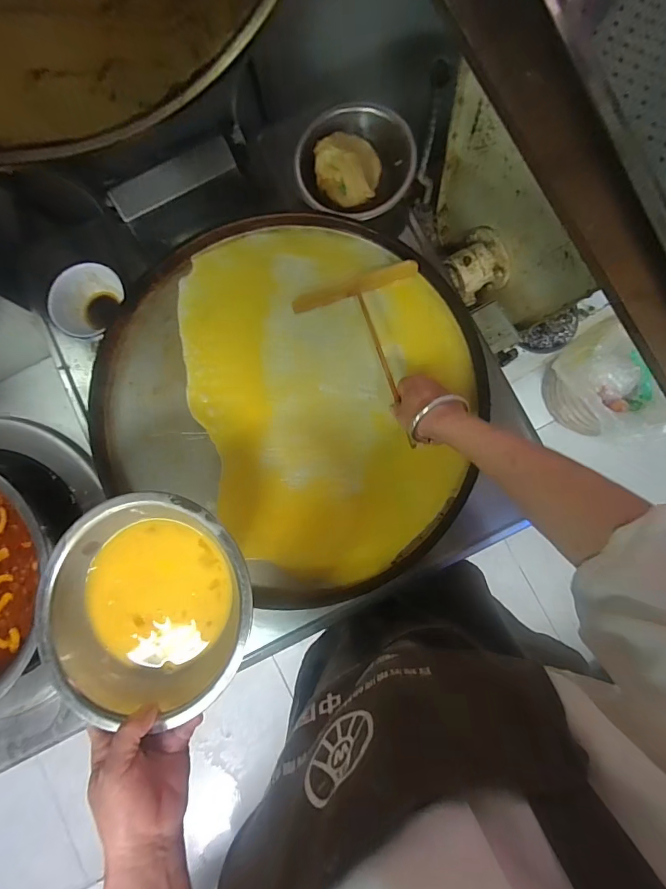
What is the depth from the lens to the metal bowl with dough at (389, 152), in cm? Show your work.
Edges: (293, 162), (417, 162)
Real size across the line of sight ≈ 18.1 cm
Size in the image = 417 − 293 = 124 px
Focal length ≈ 390 px
Depth = focal length × real size / size in the image = 390 × 18.1 / 124 = 56.9 cm
